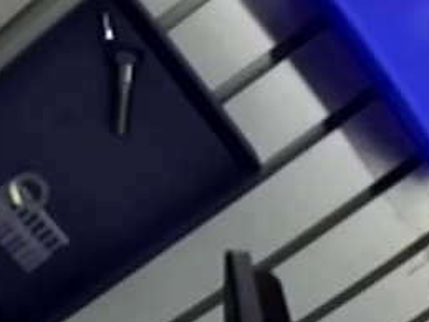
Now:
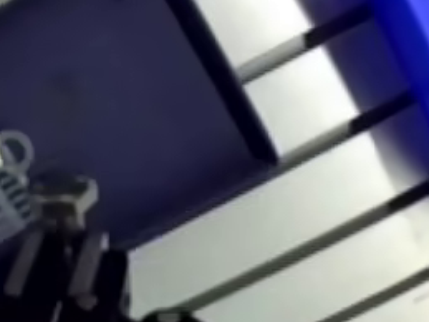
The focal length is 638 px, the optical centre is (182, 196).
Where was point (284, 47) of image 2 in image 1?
[253, 65]
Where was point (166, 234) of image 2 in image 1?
[175, 244]
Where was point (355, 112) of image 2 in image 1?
[325, 113]
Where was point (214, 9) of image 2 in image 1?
[186, 42]
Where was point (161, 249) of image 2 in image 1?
[172, 258]
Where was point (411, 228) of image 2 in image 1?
[393, 208]
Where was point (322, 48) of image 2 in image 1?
[287, 61]
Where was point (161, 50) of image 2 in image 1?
[146, 85]
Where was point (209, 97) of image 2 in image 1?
[194, 119]
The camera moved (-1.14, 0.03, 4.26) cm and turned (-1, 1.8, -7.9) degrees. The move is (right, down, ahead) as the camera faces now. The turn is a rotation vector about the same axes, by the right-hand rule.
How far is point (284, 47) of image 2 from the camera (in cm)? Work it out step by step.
Same point in image 1: (253, 65)
Lens distortion: too large to triangulate
Depth ≈ 30.2 cm
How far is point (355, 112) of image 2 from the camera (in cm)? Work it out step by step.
Same point in image 1: (325, 113)
Lens distortion: too large to triangulate
Depth ≈ 30.7 cm
